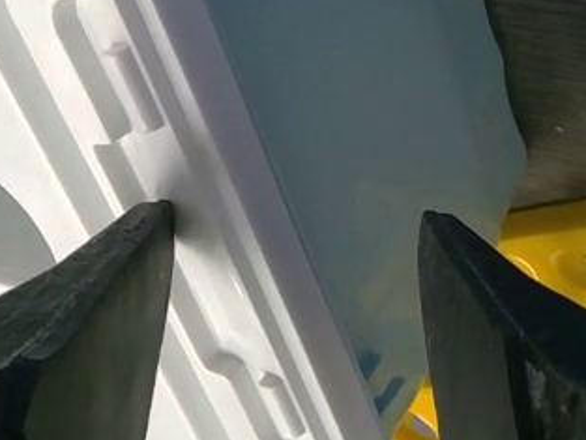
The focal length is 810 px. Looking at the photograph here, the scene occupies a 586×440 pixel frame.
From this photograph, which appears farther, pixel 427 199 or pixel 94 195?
pixel 427 199

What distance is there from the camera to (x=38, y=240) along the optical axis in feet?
0.619

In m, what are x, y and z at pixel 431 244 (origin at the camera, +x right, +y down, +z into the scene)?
(0.022, 0.004, 0.130)

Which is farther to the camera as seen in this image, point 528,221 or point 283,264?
point 528,221

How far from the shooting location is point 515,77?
27.1 cm

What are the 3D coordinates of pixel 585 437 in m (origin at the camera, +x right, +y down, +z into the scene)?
(0.022, 0.016, 0.061)

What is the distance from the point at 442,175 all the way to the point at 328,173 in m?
0.058

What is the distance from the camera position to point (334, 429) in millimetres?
169

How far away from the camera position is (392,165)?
20.0 cm

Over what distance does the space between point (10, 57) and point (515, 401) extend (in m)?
0.111

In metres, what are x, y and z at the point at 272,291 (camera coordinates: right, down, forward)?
(-0.004, 0.013, 0.151)

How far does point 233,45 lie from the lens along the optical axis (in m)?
0.149

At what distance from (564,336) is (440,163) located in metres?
0.141

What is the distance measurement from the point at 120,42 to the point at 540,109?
0.183 meters

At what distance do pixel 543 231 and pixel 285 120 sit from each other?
0.153 meters

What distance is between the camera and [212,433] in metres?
0.195

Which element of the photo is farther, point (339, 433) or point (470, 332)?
point (339, 433)

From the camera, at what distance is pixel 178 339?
173 millimetres

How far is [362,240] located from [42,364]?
0.381 ft

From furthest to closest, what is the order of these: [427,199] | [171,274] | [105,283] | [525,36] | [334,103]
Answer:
[525,36], [427,199], [334,103], [171,274], [105,283]

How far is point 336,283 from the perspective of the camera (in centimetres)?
17.7

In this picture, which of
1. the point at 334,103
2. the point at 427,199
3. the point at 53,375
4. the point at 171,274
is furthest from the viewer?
the point at 427,199

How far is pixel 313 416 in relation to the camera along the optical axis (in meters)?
0.168
